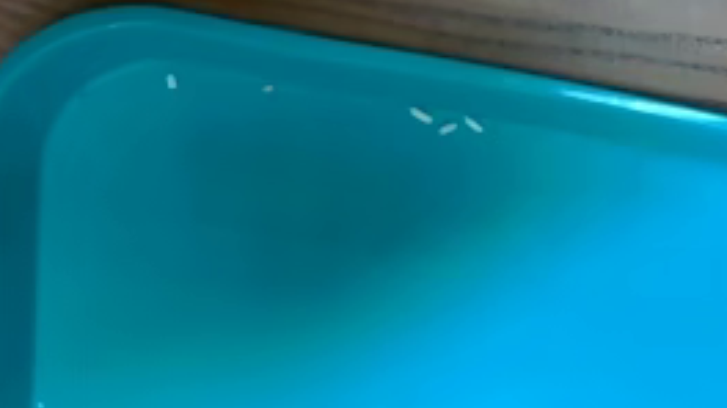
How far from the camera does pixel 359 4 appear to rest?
236 millimetres

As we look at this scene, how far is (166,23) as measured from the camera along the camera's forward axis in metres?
0.237

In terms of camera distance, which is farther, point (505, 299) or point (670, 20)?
point (505, 299)

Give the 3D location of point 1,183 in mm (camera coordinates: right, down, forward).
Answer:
(-90, -5, 251)

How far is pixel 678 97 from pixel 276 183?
4.39 inches

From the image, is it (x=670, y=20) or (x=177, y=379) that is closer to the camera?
(x=670, y=20)

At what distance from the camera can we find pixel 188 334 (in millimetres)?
268

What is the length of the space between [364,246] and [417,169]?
0.027 meters

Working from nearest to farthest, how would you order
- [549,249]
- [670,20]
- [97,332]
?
[670,20]
[549,249]
[97,332]

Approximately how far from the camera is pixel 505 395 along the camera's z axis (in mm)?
265

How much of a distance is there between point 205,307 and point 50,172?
0.174 ft

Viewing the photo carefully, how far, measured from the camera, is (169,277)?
263mm

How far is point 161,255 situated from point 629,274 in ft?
0.429

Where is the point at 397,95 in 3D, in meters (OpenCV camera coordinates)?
(0.010, -0.029, 0.241)

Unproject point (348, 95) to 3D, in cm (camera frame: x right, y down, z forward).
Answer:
(-0.3, -2.8, 24.3)

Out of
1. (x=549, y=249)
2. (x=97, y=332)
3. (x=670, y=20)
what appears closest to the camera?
(x=670, y=20)

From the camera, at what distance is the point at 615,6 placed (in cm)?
22.9

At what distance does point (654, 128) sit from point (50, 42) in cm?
15.3

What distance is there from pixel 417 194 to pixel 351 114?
2.8 centimetres

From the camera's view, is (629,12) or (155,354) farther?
(155,354)

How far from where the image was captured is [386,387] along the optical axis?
0.268 metres

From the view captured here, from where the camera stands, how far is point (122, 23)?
0.238 meters

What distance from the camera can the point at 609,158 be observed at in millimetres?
241
